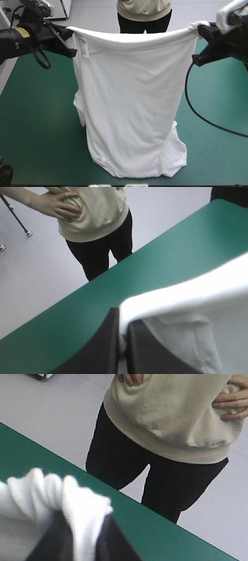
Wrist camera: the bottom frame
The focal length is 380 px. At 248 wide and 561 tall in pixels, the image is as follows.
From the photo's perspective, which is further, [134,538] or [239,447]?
[239,447]

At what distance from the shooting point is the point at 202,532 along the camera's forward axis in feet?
6.14

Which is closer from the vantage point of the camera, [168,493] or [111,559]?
[111,559]

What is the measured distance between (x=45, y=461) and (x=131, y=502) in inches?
8.21

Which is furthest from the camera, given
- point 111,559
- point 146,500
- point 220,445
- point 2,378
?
point 2,378

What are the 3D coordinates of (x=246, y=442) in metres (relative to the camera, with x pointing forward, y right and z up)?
(2.565, 0.776, 0.166)

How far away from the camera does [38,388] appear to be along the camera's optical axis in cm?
239.6

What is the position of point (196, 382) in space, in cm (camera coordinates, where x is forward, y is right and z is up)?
(82.9, 15.3, 18.1)

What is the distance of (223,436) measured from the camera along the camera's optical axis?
3.075 ft

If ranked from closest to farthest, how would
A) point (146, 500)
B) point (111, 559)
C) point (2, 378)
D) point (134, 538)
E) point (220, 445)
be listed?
point (111, 559), point (134, 538), point (220, 445), point (146, 500), point (2, 378)

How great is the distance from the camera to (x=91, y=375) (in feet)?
8.91

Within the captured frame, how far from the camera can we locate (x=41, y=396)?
2345mm

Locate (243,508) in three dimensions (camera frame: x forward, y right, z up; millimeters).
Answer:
(2077, 603, -207)

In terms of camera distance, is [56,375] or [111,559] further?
[56,375]

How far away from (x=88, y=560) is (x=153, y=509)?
1.07 metres

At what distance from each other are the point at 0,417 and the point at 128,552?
212.7 cm

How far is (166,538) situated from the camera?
2.555ft

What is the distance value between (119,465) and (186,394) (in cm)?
32.4

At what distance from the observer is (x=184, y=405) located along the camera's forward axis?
2.854 feet

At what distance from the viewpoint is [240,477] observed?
2.27 metres

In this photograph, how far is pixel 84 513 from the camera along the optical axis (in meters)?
0.11

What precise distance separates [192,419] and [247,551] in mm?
1173

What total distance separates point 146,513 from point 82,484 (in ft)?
0.48
